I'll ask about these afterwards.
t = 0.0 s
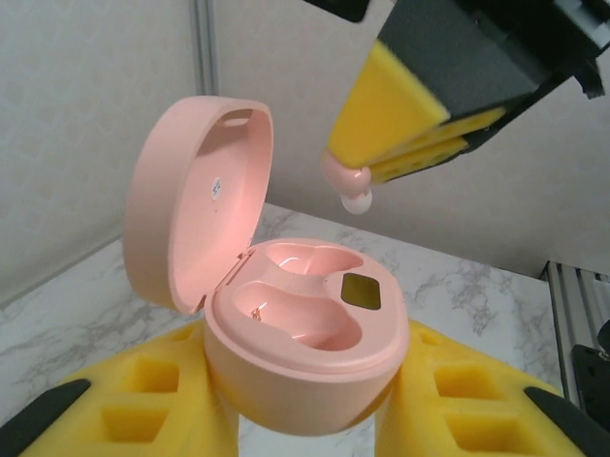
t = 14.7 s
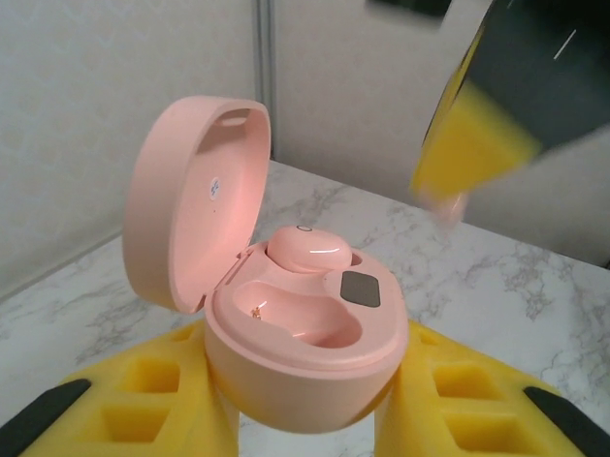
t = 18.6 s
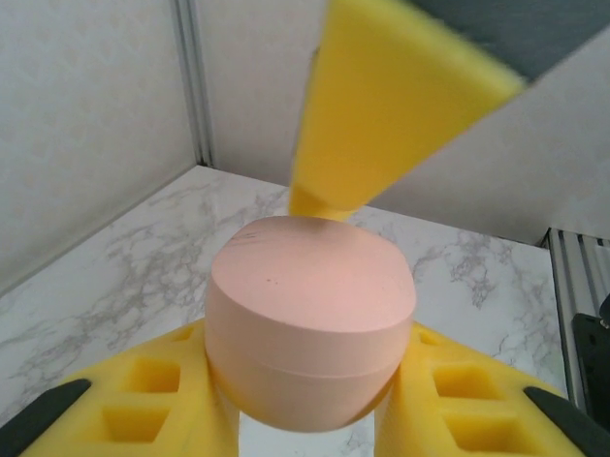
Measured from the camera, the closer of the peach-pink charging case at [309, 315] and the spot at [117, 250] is the peach-pink charging case at [309, 315].
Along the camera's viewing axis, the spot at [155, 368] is 2.6 inches out.
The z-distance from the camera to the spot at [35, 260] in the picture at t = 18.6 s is 22.7 inches.
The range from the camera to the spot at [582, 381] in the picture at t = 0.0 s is 17.8 inches.
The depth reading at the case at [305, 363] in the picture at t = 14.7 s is 2.2 inches.
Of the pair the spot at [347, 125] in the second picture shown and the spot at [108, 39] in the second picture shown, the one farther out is the spot at [347, 125] in the second picture shown.
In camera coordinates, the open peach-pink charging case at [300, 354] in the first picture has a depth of 2.3 inches.
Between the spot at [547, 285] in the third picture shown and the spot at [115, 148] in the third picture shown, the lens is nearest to the spot at [547, 285] in the third picture shown.
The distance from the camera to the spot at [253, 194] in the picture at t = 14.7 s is 4.1 inches.
